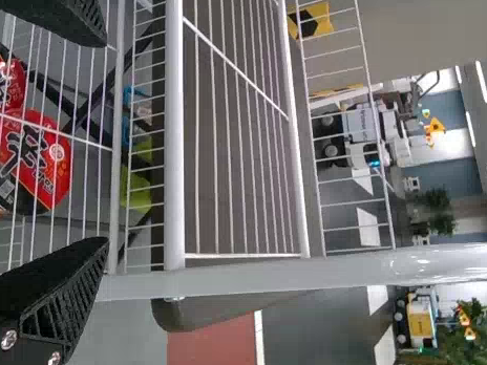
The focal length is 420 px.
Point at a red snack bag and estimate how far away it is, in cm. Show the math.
Pixel: (33, 155)
Edges: (4, 209), (14, 121)
Size in pixels = √((14 - 4)² + (209 - 121)²) = 89 px
Real size ≈ 11.4 cm
Distance = focal length × real size / size in pixels = 420 × 11.4 / 89 = 53.8 cm
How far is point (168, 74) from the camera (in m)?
0.280
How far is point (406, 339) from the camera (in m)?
7.264
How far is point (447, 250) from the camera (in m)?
0.193
